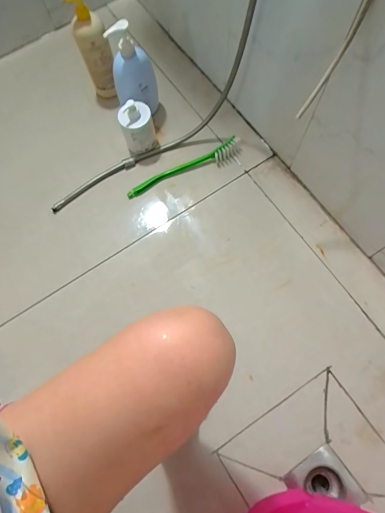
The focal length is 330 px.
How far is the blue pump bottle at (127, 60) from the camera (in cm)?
84.0
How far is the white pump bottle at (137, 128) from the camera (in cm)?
88.2
